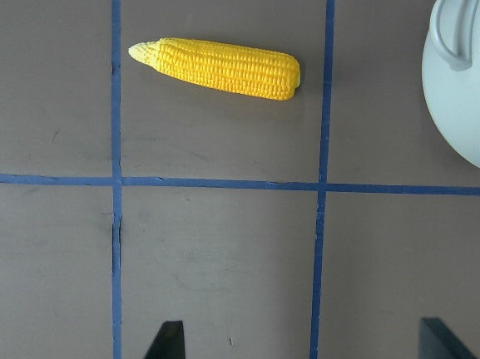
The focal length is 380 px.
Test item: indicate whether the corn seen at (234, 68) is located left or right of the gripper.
left
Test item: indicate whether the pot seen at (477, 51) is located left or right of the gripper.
right
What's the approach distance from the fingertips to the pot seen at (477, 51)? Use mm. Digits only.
177
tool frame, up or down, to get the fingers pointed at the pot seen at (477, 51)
up
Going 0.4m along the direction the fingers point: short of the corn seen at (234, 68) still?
nope
